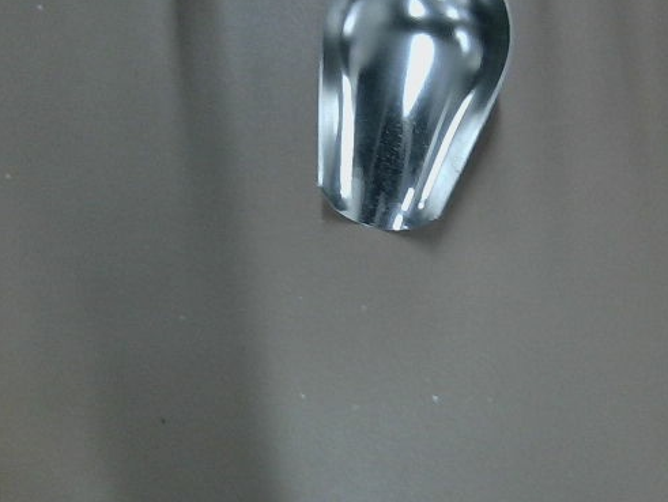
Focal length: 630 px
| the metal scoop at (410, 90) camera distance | 0.335 meters |
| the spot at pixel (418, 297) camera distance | 0.356 meters |
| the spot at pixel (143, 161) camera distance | 0.359 meters |
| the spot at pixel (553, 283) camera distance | 0.355 meters |
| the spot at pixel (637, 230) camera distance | 0.355 meters |
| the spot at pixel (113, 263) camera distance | 0.358 meters |
